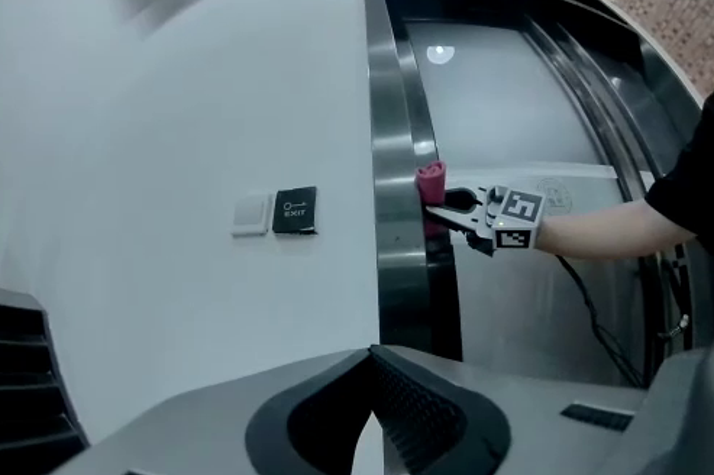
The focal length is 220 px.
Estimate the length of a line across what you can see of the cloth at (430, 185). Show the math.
Physical size: about 7.1 cm
Edges: (430, 162), (430, 204)
Apparent size = 204 - 162 = 42 px
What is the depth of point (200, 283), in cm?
39.4
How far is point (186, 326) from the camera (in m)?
0.368
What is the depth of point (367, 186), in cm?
41.2
